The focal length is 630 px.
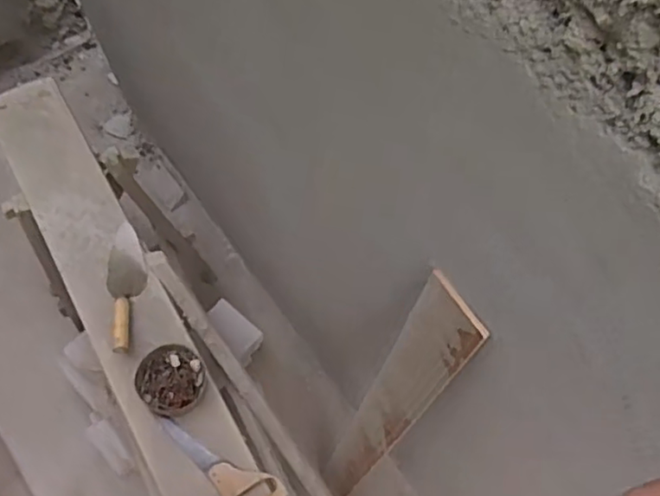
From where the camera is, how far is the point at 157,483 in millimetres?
1271

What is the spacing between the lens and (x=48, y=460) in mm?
2079

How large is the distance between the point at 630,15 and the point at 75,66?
2656 mm

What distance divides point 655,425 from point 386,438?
820 mm

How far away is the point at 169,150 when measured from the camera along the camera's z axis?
2388mm

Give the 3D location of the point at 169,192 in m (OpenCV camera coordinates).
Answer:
(-0.613, -0.212, 2.411)

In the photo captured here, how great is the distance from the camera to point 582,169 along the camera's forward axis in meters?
0.488

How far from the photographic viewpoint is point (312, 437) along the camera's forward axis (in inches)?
84.50

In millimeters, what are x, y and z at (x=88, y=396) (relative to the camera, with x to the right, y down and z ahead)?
(-768, 470, 2005)

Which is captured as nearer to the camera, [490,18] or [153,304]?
[490,18]

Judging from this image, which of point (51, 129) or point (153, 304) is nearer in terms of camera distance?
point (153, 304)

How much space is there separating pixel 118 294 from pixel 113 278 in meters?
0.038

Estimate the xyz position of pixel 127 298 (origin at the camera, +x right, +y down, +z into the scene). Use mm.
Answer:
(-434, 108, 1352)

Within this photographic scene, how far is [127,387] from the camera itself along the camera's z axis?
1.345 meters

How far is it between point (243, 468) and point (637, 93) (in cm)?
104.4

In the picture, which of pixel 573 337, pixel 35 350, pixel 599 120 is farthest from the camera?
pixel 35 350

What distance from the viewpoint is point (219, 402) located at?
1272mm

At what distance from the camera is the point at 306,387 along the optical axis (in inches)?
85.54

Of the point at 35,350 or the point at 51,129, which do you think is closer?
the point at 51,129

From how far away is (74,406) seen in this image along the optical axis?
2.082 metres

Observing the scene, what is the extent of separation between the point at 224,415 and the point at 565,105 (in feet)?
3.254

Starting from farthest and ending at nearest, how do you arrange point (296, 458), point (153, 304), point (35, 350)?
point (35, 350)
point (296, 458)
point (153, 304)

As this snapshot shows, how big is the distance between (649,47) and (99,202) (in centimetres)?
133.7
